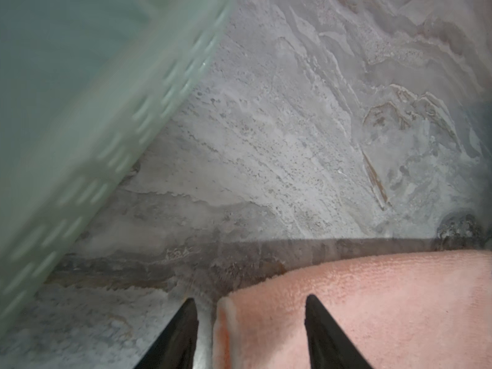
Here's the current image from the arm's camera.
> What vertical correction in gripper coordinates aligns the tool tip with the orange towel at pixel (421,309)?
7.8 cm down
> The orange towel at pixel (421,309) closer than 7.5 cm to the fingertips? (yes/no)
no
